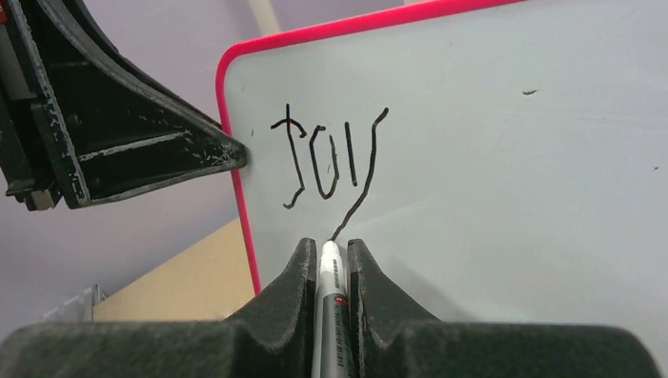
From where the picture was taken, point column 82, row 9 is about 17.8 centimeters away.
The distance between the camera and point column 56, row 258 comes out to 55.0 centimeters.
Relative to the camera, point column 123, row 69 sits at a depth of 19.4 centimeters.
Between point column 559, row 83 and point column 243, row 131, the object deeper in the scene is point column 243, row 131.
From the lens, point column 20, row 46 is about 16.0 centimeters away.
The distance of point column 82, row 9 from point column 56, row 258 is about 48.7 centimeters.
The 3D distance between point column 20, row 46 and point column 559, row 83 comes to 19.6 centimeters.
